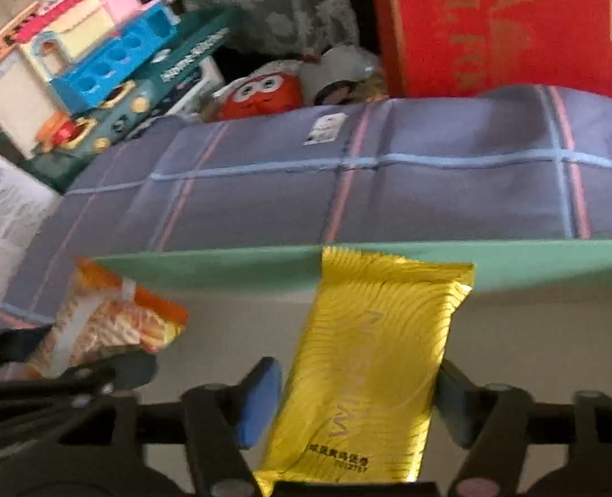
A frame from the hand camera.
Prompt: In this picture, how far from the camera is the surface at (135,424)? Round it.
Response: It's roughly 0.08 m from the lens.

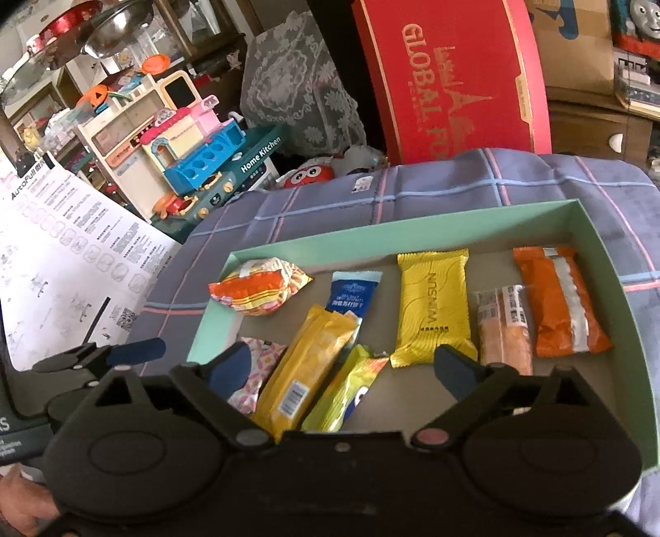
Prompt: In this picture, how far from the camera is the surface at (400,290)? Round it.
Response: It's roughly 0.30 m from the lens.

